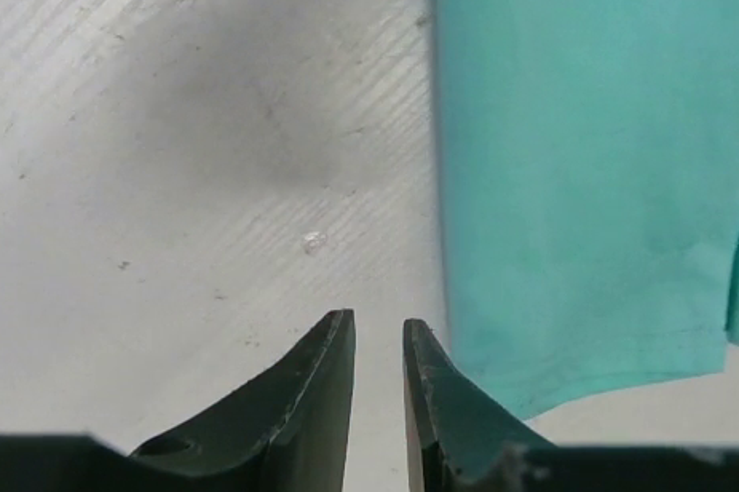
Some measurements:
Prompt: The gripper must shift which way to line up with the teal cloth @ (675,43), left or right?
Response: right

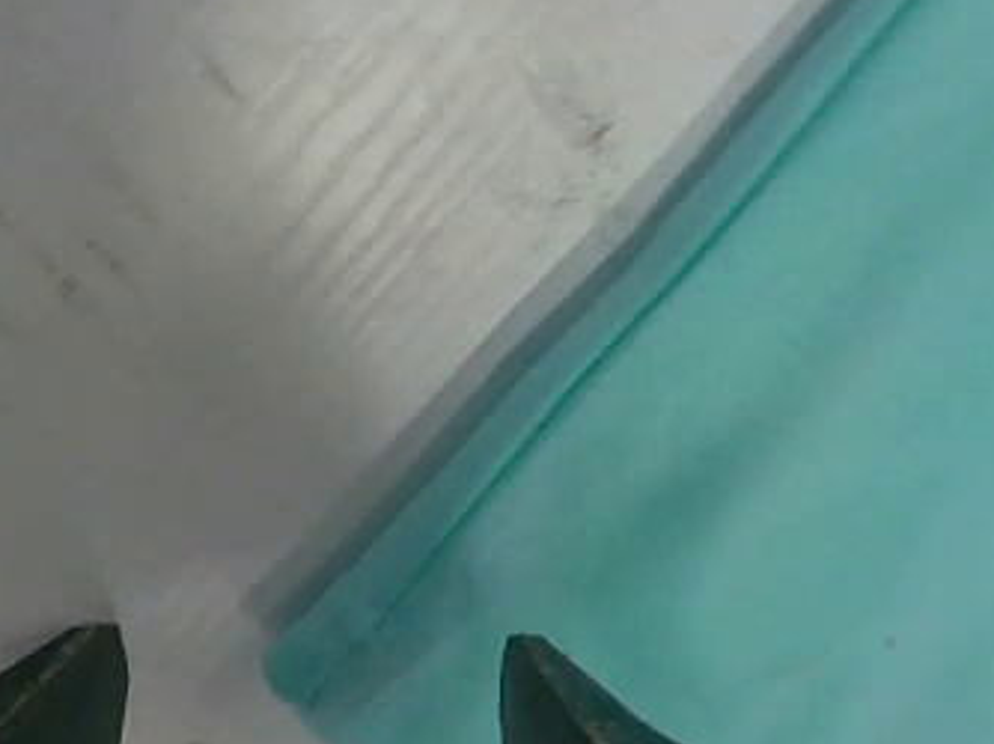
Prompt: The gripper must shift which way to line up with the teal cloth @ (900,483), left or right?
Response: right

